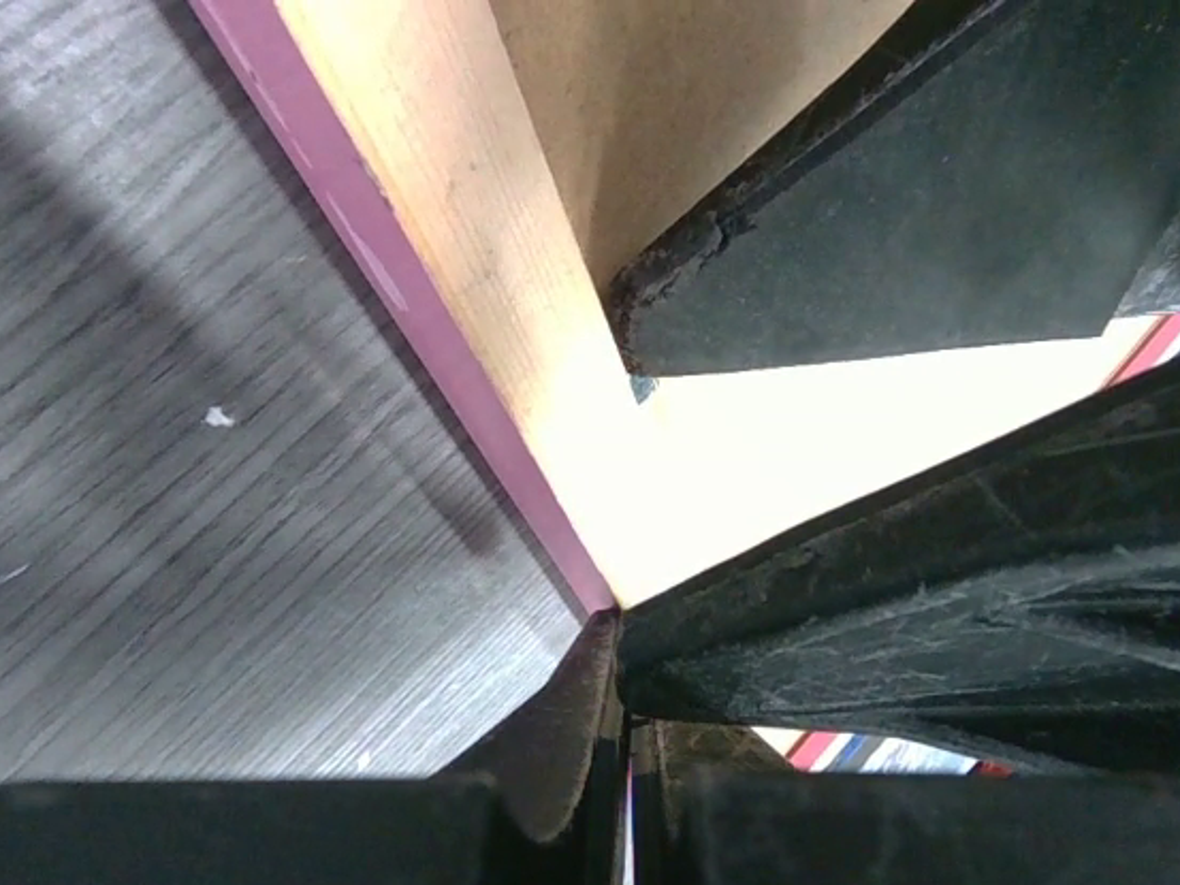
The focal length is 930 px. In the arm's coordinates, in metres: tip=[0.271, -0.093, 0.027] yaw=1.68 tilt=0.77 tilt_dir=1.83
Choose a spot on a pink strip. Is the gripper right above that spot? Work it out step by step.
Pink strip: pixel (291, 90)
Going straight down, the gripper lands at: (568, 581)
Error right in the image ≈ -0.030 m
Error up in the image ≈ 0.089 m
Image right, in the arm's axes = (cos(yaw), sin(yaw)) = (cos(1.68), sin(1.68)) = (-0.109, 0.994)
Image up, in the arm's axes = (-sin(yaw), cos(yaw)) = (-0.994, -0.109)
Move = error right × image right + error up × image up = -0.030 × (-0.109, 0.994) + 0.089 × (-0.994, -0.109) = (-0.085, -0.040) m
New position = tip + move = (0.271, -0.093) + (-0.085, -0.040) = (0.186, -0.133) m
Length of the move = √((-0.085)² + (-0.040)²) = 0.094 m
Lined up (within 0.02 m)? 0.094 ≥ 0.02, so no
